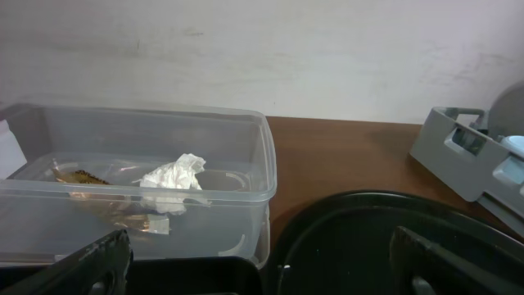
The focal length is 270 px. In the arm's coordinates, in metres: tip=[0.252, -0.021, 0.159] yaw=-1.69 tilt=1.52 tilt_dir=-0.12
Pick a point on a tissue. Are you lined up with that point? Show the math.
Tissue: pixel (173, 175)
Spot straight below the gripper: below the picture
Error right in the picture ≈ -0.093 m
Error up in the picture ≈ 0.195 m
Picture right, in the arm's axes = (cos(yaw), sin(yaw)) = (cos(-1.69), sin(-1.69)) = (-0.119, -0.993)
Picture up, in the arm's axes = (-sin(yaw), cos(yaw)) = (0.993, -0.119)
Move = error right · picture right + error up · picture up = -0.093 · (-0.119, -0.993) + 0.195 · (0.993, -0.119) = (0.205, 0.069) m
New position = tip + move = (0.252, -0.021) + (0.205, 0.069) = (0.457, 0.048) m
Distance to move = √(0.205² + 0.069²) = 0.216 m
Lined up (within 0.02 m)? 0.216 ≥ 0.02, so no
